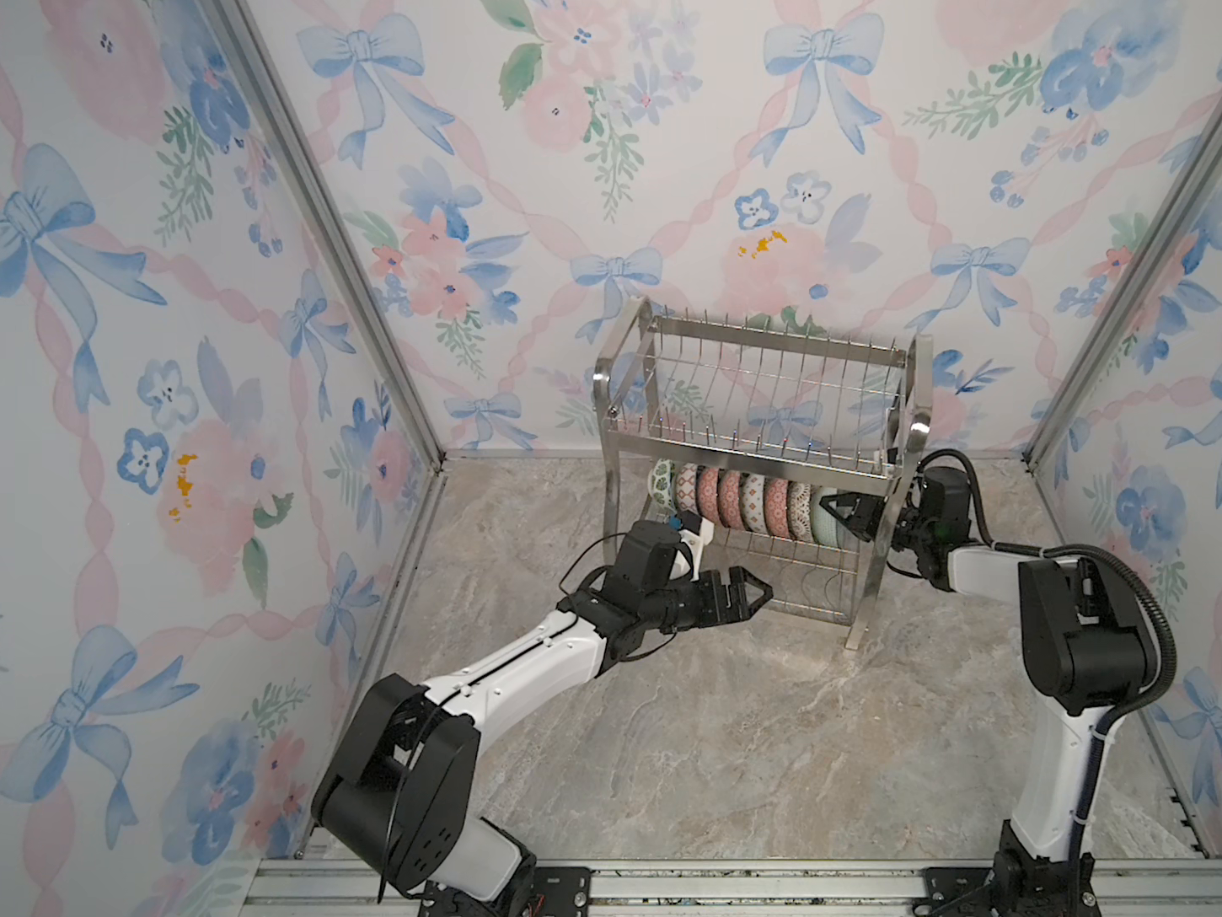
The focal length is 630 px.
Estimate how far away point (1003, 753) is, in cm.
87.1
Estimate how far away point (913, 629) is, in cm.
99.6
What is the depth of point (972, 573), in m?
0.744
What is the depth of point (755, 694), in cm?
92.5
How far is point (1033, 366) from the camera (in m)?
1.116
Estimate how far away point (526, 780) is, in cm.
84.6
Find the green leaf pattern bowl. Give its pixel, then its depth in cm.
(661, 506), 104.2 cm
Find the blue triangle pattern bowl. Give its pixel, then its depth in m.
(686, 474), 1.027 m
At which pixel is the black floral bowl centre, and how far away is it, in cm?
(708, 480), 102.3 cm
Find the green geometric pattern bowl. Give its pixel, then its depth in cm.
(753, 484), 101.7 cm
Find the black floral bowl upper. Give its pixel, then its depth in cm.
(777, 514), 99.9 cm
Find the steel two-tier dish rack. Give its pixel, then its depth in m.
(792, 446), 1.270 m
